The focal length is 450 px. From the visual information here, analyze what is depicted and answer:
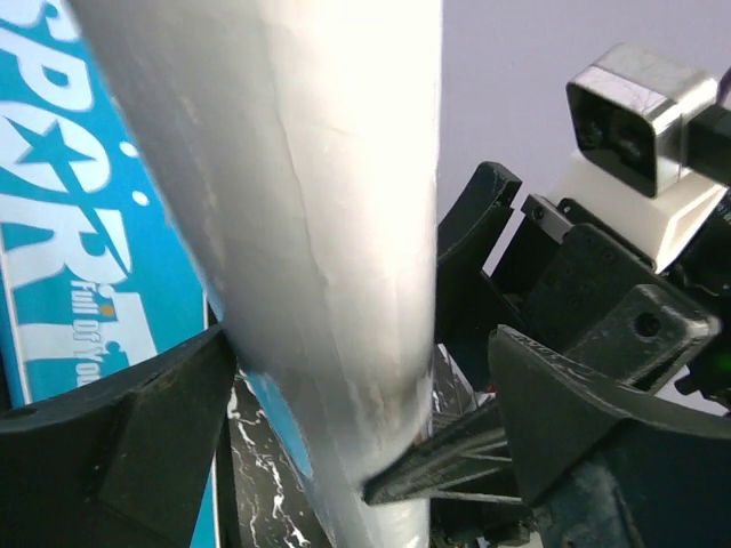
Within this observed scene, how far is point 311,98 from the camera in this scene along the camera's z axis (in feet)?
0.214

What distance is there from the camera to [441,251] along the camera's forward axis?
0.666ft

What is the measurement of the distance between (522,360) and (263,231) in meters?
0.078

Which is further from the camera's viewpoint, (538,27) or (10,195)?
(538,27)

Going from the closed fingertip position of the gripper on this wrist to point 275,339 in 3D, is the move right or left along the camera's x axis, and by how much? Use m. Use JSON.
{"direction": "left", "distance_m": 0.019}

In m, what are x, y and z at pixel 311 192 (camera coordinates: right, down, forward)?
(-0.010, -0.015, 0.076)

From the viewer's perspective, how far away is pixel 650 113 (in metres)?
0.135

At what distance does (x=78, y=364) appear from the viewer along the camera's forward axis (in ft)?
1.122

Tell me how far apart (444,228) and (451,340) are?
2.58 inches

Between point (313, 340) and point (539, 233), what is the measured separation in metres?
0.139

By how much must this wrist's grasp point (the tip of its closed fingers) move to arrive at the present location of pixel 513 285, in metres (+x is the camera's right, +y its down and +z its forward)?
(0.072, -0.016, 0.065)

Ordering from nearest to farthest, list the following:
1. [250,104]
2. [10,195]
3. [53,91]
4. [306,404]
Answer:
[250,104] < [306,404] < [10,195] < [53,91]

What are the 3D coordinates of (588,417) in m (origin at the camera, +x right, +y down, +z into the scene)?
(0.042, 0.026, 0.083)

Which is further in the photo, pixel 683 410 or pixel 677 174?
pixel 677 174

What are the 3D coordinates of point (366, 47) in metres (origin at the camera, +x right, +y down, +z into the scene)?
(0.000, -0.033, 0.063)

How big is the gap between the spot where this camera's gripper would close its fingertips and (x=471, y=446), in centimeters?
5.5

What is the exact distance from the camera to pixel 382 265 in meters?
0.094

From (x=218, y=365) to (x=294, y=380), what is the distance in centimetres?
2.9

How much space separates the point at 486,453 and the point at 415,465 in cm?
2.7

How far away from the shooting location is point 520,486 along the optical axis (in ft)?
0.397

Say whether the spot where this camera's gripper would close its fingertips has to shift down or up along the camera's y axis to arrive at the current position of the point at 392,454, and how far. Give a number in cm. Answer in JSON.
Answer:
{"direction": "down", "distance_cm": 4.2}

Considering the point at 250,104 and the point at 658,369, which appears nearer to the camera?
the point at 250,104

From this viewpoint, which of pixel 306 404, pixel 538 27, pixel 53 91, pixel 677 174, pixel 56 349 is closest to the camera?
pixel 306 404

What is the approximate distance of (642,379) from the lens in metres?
0.141

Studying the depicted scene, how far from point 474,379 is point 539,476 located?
0.393 feet

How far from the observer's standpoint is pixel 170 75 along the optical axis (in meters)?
0.061

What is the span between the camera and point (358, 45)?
0.205 ft
